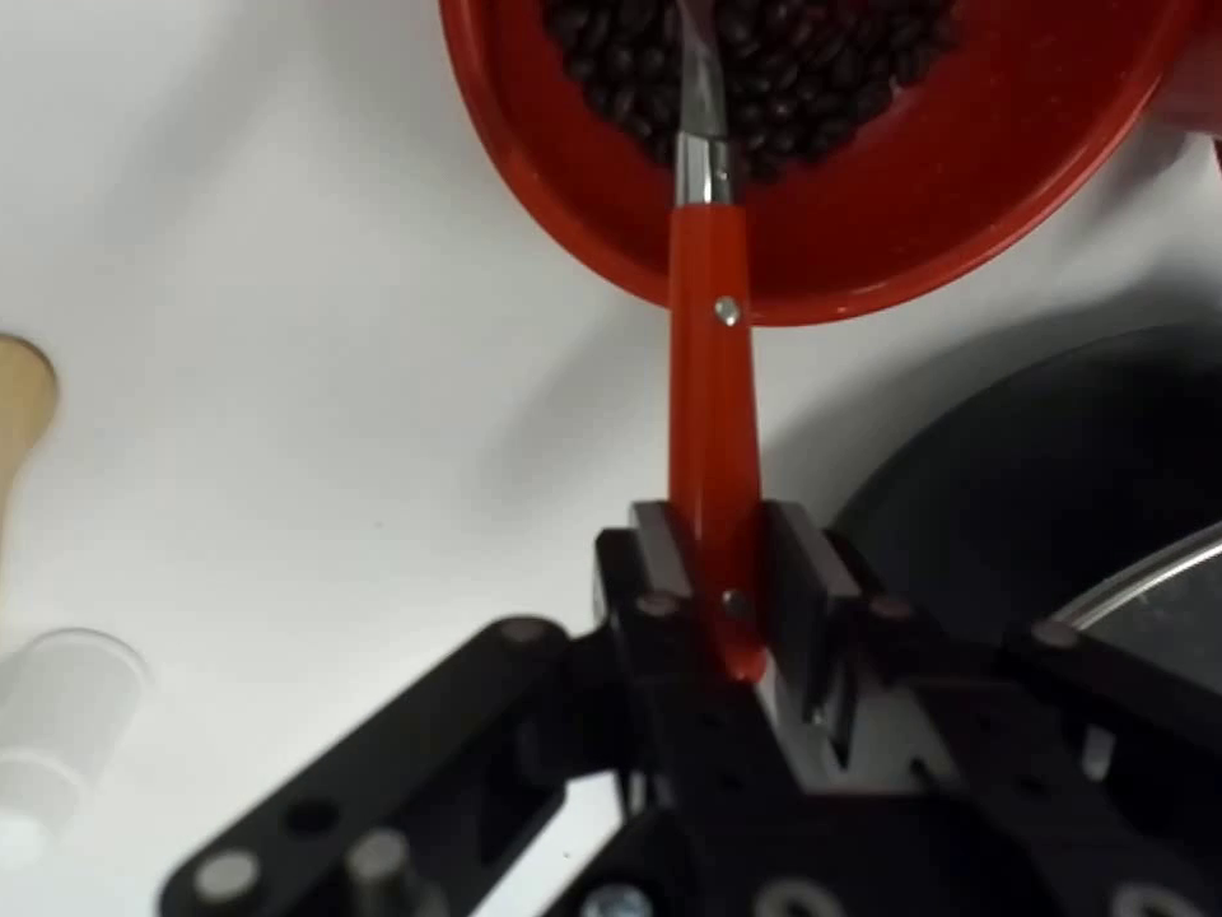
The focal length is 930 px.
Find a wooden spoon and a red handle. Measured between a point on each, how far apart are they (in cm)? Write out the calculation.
Wooden spoon: at (1, 380), depth ≈ 27.9 cm
Red handle: at (714, 475), depth ≈ 15.7 cm
Difference in the image plane ≈ 19.2 cm
Depth difference = 27.9 - 15.7 = 12.2 cm
Distance = √(difference in the image plane² + depth difference²) = √(19.2² + 12.2²) = 22.7 cm
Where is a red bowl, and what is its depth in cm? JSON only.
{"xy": [884, 220], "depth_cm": 23.0}
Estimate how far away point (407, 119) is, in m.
0.253
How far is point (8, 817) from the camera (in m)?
0.280
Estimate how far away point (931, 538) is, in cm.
26.3
